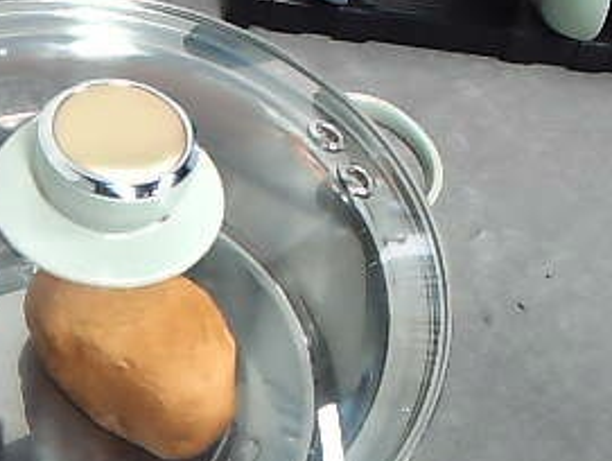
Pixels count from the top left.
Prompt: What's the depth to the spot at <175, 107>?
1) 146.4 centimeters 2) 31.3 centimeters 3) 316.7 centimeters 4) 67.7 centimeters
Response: 2

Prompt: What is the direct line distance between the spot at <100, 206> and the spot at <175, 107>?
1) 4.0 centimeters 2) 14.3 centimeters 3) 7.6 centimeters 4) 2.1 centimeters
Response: 1

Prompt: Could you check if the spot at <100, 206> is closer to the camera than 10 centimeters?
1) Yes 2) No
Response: 2

